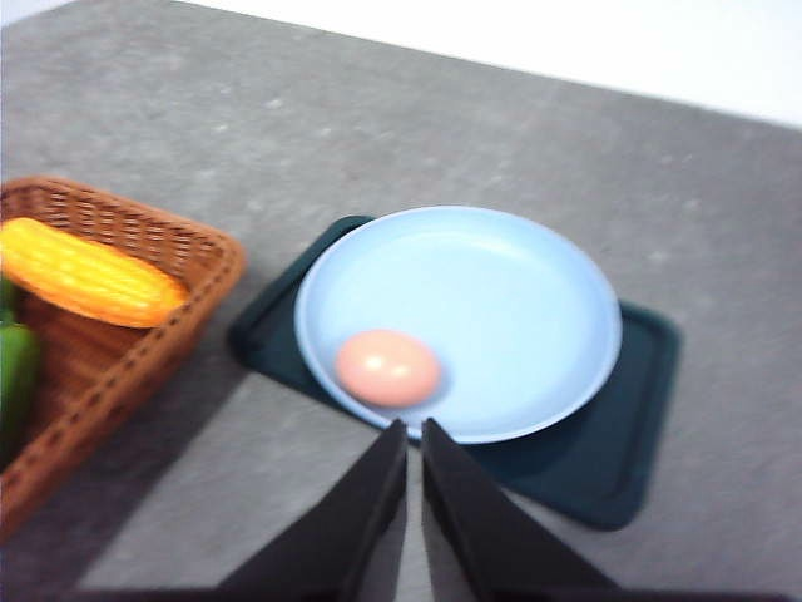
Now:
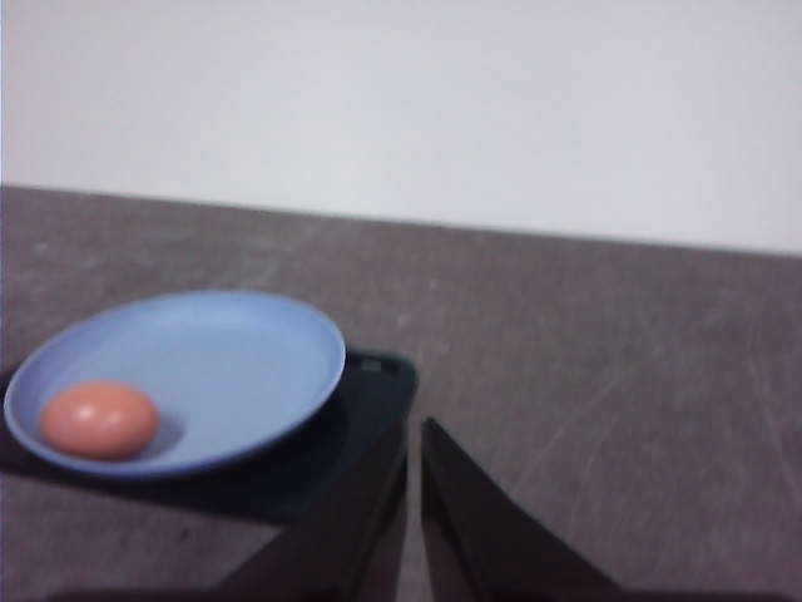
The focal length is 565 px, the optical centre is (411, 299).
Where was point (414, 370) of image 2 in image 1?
[678, 338]
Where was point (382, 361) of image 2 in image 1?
[644, 322]
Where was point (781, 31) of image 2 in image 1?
out of view
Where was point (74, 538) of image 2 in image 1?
hidden
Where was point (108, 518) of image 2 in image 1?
hidden
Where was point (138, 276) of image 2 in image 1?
[374, 156]
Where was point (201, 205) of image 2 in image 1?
[420, 52]
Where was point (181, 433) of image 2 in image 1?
[449, 380]
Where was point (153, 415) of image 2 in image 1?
[436, 376]
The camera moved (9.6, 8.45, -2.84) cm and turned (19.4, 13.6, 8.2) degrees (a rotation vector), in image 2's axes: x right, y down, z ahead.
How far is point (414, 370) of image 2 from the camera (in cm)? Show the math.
Match in image 1: (678, 338)
Lens distortion: small
With the camera's turn undone = (678, 338) rotated by (-19.4, -13.6, -8.2) degrees = (556, 501)
Parallax in x = 556 - 414 = 142 px
Pixels from centre = 556 - 411 = 145 px
Depth = (focal length · move right - pixels from centre · move ahead) / parallax = (565 · 9.6 - 145 · (-2.84)) / 142 = (5424 - (-411.8)) / 142 = 5835.8 / 142 = 41.1 cm
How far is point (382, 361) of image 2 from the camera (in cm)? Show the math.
Match in image 1: (644, 322)
Lens distortion: small
With the camera's turn undone = (644, 322) rotated by (-19.4, -13.6, -8.2) degrees = (522, 491)
Parallax in x = 522 - 382 = 140 px
Pixels from centre = 522 - 411 = 111 px
Depth = (focal length · move right - pixels from centre · move ahead) / parallax = (565 · 9.6 - 111 · (-2.84)) / 140 = (5424 - (-315.24)) / 140 = 5739.24 / 140 = 41.0 cm
